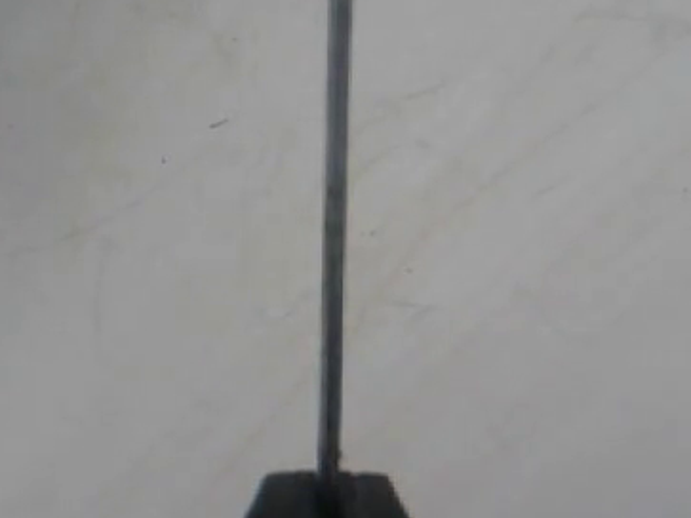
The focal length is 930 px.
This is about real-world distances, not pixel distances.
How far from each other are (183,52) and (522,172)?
83 mm

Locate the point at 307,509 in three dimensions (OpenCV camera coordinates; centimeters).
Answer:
(-0.4, 2.8, 10.2)

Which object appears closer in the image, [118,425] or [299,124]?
[299,124]

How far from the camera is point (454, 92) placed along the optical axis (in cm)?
20.7

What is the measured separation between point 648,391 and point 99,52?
14.9 centimetres

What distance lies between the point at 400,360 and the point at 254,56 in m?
0.078

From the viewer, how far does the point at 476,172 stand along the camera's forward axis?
209mm

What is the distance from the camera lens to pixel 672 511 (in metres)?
0.212

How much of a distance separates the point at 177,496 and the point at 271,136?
9.7cm

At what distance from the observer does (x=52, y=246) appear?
9.36 inches

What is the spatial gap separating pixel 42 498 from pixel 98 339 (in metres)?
0.050

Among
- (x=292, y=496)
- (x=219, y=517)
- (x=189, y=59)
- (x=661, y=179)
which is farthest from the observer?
(x=219, y=517)

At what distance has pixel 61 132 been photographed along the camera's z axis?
23.1 cm

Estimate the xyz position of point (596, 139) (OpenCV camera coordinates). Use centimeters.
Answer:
(5.3, -2.5, 20.1)

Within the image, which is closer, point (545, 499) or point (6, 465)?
point (545, 499)

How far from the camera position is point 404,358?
220mm

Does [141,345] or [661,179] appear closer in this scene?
[661,179]

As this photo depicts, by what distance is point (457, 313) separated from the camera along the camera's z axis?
0.706ft

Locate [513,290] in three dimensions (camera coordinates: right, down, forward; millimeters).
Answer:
(38, 7, 211)

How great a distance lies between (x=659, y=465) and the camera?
0.210m

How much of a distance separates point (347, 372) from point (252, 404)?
2.7cm

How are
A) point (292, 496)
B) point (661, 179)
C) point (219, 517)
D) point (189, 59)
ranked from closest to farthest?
point (292, 496) → point (661, 179) → point (189, 59) → point (219, 517)

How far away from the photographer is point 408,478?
226 millimetres
